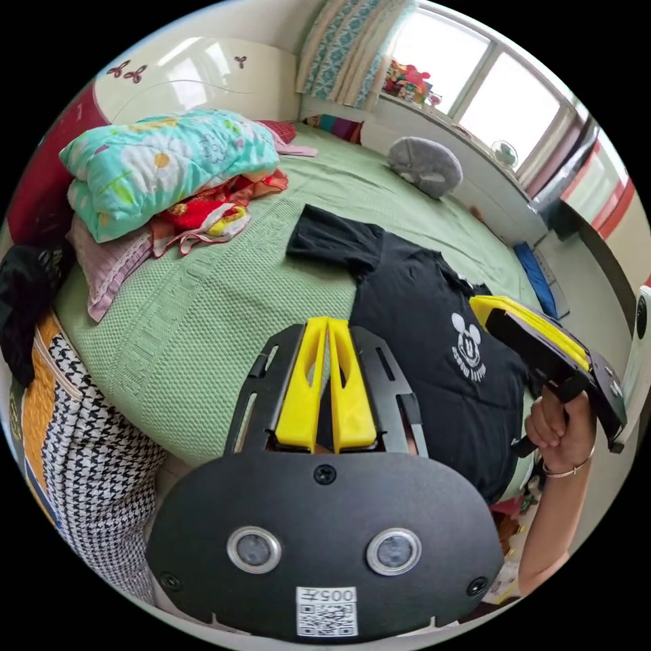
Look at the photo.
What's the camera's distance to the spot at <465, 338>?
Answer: 36.0 cm.
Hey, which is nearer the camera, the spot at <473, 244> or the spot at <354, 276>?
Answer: The spot at <354, 276>.
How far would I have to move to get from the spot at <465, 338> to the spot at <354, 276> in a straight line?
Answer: 28.6 cm.
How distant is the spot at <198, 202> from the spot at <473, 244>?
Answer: 100.1 cm.
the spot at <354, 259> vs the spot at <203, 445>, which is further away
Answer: The spot at <354, 259>.
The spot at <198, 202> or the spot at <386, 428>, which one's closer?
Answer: The spot at <386, 428>.
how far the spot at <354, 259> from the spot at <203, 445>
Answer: 35.5 cm.
